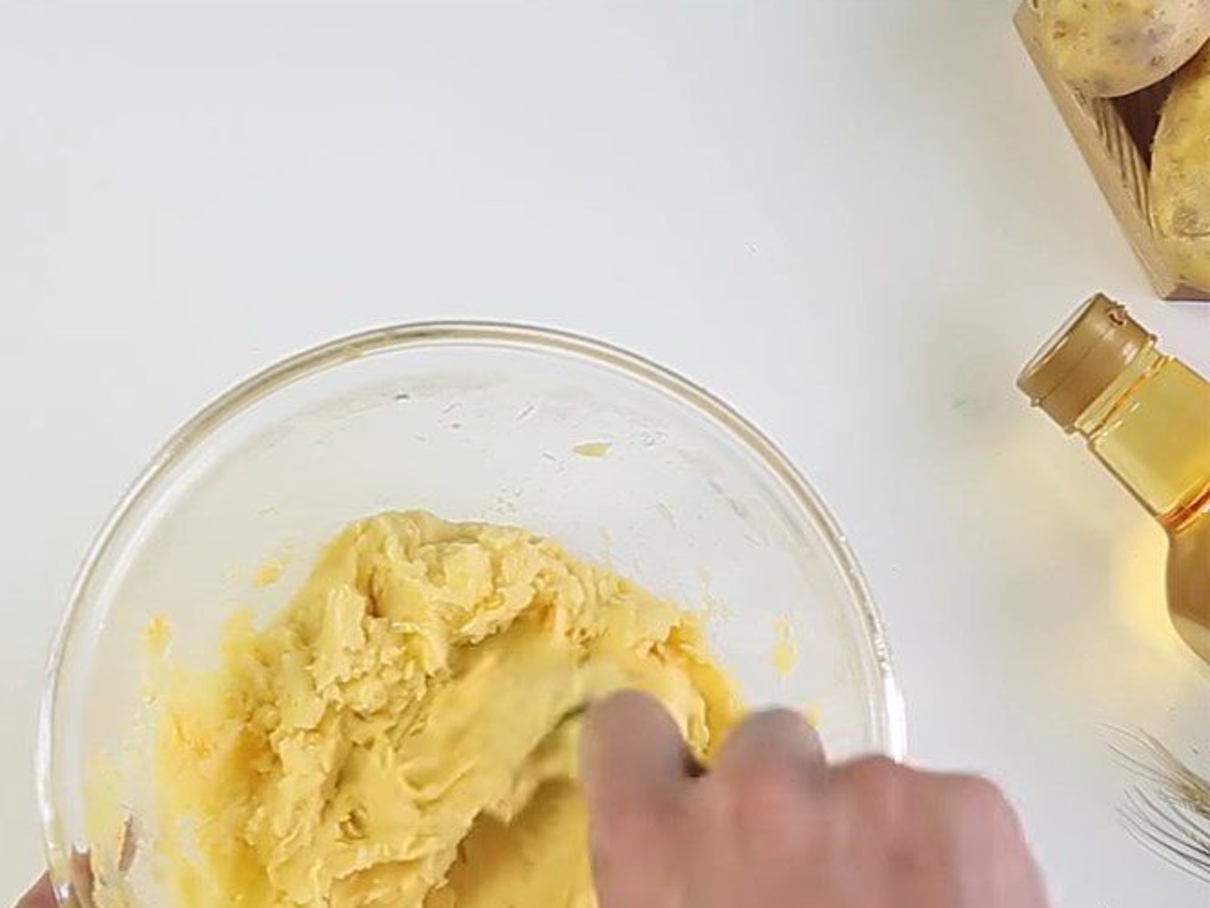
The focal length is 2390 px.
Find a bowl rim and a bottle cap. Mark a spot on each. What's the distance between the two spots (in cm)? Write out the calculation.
Bowl rim: at (246, 400), depth ≈ 60.8 cm
Bottle cap: at (1083, 360), depth ≈ 63.8 cm
Difference across the image ≈ 22.1 cm
Depth difference = 63.8 − 60.8 = 3.0 cm
Distance = √(difference across the image² + depth difference²) = √(22.1² + 3.0²) = 22.3 cm
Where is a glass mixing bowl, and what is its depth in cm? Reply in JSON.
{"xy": [447, 462], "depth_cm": 64.5}
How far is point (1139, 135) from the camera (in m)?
0.685
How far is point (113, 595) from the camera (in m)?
0.609
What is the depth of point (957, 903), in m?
0.437
